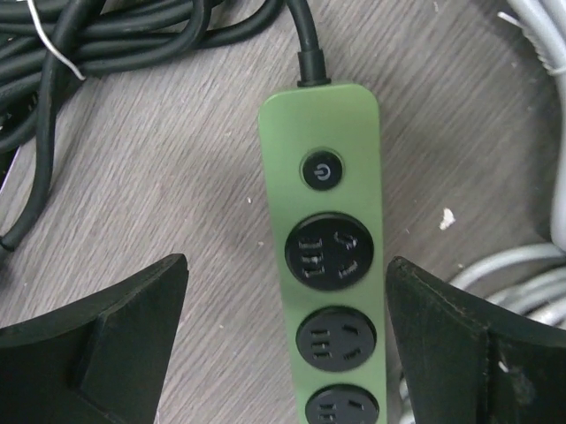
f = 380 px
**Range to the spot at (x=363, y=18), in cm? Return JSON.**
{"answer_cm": 15.8}

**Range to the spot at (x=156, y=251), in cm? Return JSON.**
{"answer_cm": 20.0}

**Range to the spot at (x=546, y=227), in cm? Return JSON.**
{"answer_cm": 18.1}

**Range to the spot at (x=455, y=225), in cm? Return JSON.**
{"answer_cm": 18.4}

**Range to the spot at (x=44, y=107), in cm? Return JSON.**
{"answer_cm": 15.3}

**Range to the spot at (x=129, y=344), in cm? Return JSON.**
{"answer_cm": 9.9}

